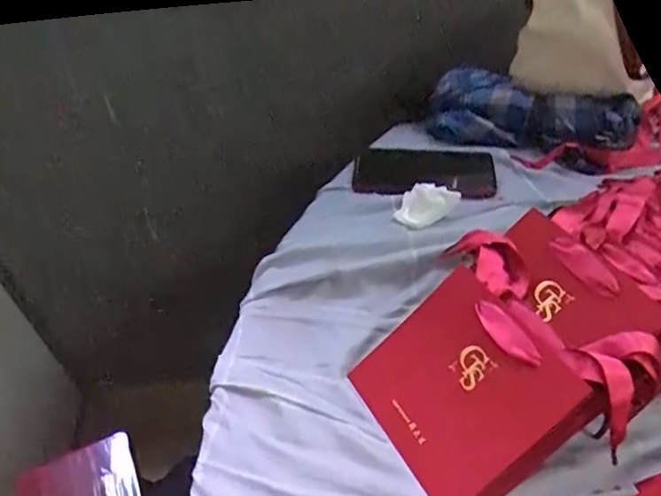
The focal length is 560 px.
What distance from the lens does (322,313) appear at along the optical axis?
528 millimetres

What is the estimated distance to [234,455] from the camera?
44.0 cm

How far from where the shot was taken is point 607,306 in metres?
0.43

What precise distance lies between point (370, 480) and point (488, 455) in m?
0.09

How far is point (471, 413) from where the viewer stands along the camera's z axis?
420mm

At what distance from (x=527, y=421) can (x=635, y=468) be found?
99mm

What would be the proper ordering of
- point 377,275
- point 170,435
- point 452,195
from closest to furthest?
point 377,275 < point 452,195 < point 170,435

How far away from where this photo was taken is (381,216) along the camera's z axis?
62.0 centimetres

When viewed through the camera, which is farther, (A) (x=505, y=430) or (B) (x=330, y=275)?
(B) (x=330, y=275)

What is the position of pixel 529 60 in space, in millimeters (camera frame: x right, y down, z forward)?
(238, -224, 668)

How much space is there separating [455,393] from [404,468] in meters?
0.07

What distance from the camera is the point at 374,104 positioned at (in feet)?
2.17

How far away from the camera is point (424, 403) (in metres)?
0.44

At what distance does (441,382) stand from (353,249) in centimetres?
18.4

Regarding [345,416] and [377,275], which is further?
[377,275]

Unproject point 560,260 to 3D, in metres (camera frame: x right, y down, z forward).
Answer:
(0.187, 0.010, 0.455)

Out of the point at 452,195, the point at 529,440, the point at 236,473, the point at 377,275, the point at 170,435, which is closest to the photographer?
the point at 529,440

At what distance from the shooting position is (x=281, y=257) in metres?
0.58

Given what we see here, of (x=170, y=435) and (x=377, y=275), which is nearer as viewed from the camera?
(x=377, y=275)

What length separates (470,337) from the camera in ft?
1.44

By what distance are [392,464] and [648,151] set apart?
0.49 m

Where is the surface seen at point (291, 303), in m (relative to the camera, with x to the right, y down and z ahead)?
(-0.037, 0.054, 0.543)

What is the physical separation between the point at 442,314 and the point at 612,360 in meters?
0.13
